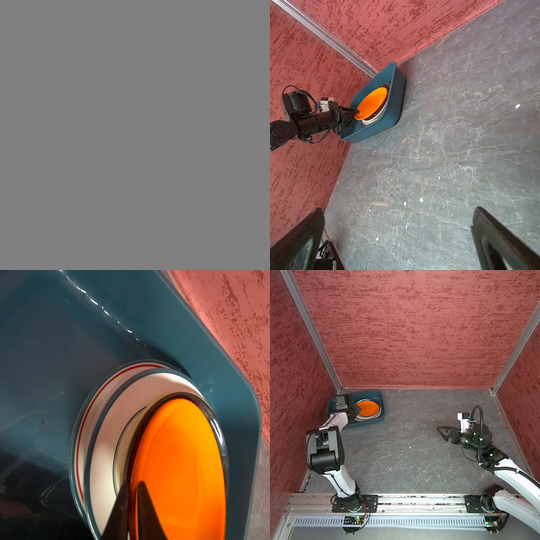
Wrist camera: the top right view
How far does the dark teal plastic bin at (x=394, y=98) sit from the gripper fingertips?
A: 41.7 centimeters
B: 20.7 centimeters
A: 41.7 centimeters
